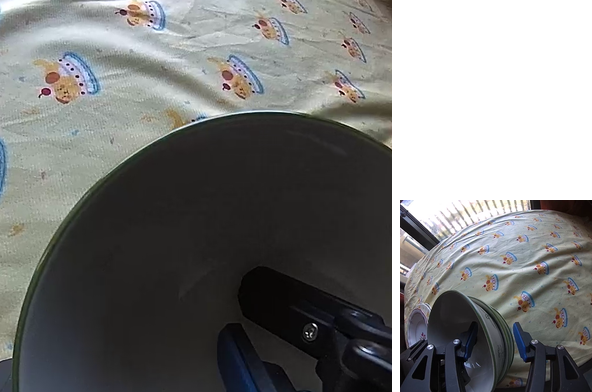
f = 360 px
What's the z-distance of the spot at pixel (127, 275) from the camera, in cm? Round it. Leave out the unit.
10
What's farther from the viewpoint: the spot at pixel (198, 103) or the spot at pixel (269, 166)?
spot at pixel (198, 103)
how far apart the spot at pixel (198, 103) and the spot at pixel (184, 375)
Answer in cm. Round it. Leave out the unit.
16
How much further from the camera does the spot at pixel (242, 26) appear to be than the spot at pixel (182, 379), in cm? Round it. Leave out the unit.
16
Tell me the distance between the spot at pixel (269, 166) and the spot at pixel (242, 26). Answer in cm. Round it. Leave out the unit.
22
